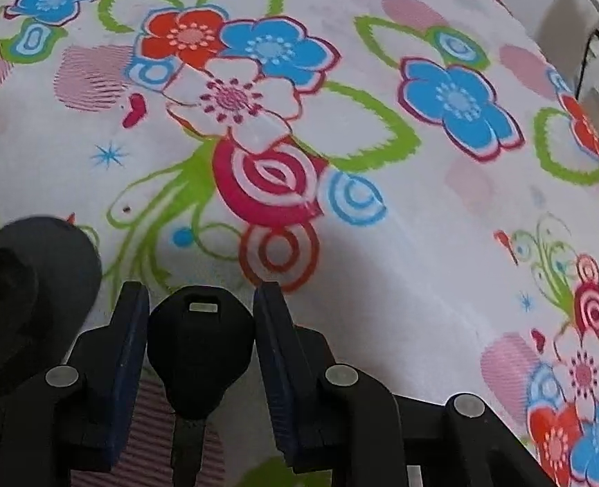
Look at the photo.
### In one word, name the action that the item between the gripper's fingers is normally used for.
Unlocking

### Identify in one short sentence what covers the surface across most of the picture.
It is a white cloth with a colourful floral print.

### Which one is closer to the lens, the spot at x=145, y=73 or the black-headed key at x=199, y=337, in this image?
black-headed key at x=199, y=337

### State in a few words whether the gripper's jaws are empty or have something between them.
Something is between them

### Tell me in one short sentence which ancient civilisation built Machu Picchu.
Machu Picchu was built by the Inca.

